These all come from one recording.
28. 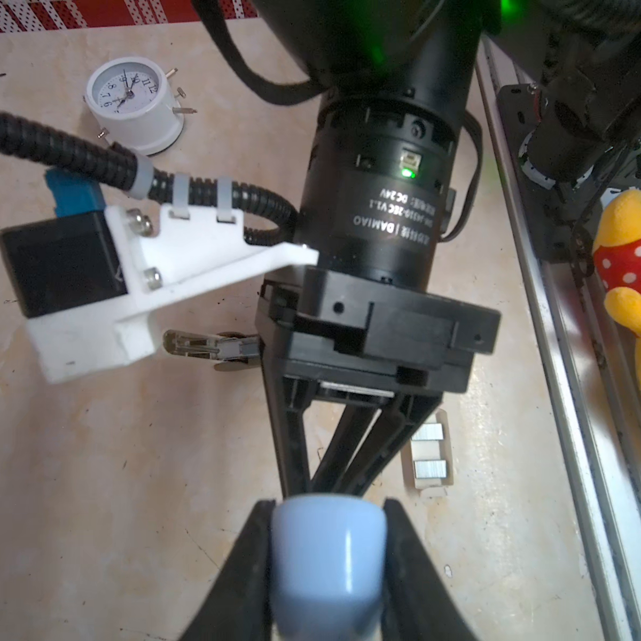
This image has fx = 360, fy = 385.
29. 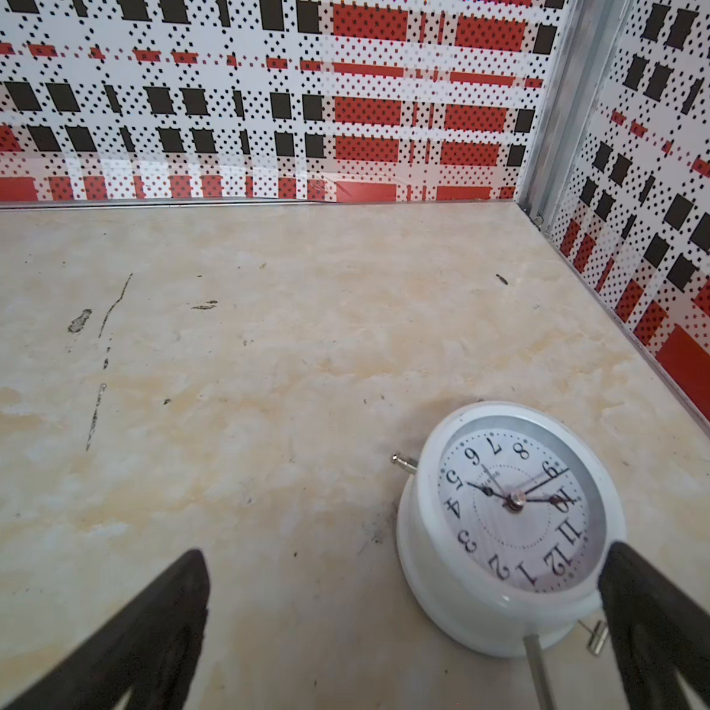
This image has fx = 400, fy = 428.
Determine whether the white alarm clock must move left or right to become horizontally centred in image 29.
Left
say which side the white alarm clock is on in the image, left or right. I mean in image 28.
Left
